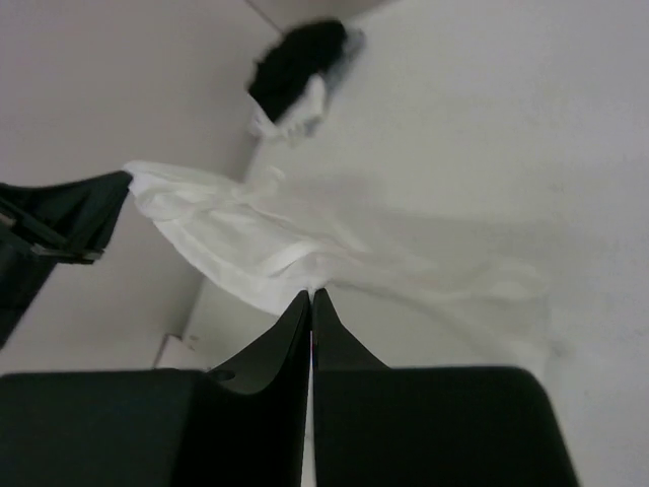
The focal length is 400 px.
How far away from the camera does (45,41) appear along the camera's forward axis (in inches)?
25.61

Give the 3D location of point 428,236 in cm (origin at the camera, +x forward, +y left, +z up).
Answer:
(45.2, -11.6, 1.2)

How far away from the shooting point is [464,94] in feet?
1.60

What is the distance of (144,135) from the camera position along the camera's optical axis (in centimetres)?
76.7

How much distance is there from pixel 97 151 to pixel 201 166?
0.20 metres

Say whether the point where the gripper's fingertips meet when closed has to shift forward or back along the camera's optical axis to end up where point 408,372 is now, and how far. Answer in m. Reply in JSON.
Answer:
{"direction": "back", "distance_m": 0.116}

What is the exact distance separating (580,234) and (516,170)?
9.6 centimetres

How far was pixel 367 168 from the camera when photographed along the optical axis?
1.862 ft

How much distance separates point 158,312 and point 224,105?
0.47 meters

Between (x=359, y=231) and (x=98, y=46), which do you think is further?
(x=98, y=46)

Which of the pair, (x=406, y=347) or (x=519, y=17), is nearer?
(x=406, y=347)

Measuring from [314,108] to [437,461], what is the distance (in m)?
0.72

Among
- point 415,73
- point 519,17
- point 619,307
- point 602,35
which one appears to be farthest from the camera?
point 415,73

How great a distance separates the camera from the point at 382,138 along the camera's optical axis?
56.8 centimetres

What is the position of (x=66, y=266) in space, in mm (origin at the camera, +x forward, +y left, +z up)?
(703, 462, -34)

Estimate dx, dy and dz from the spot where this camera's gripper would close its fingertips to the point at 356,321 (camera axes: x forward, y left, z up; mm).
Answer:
(335, -42, -70)

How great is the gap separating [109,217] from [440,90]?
42.3cm

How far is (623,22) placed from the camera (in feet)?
1.25

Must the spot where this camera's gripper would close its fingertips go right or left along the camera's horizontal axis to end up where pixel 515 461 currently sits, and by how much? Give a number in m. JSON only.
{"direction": "right", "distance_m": 0.019}

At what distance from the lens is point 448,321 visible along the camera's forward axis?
398 mm

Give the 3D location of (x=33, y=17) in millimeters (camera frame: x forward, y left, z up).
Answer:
(639, 473, 371)

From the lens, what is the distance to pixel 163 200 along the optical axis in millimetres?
325

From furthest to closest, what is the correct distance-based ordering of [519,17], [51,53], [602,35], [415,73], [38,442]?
[51,53] → [415,73] → [519,17] → [602,35] → [38,442]

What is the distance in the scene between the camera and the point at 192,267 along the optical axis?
0.86 meters

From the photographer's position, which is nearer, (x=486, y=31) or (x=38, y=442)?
(x=38, y=442)

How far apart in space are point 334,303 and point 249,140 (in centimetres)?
54.6

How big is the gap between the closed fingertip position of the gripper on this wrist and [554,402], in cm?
26.6
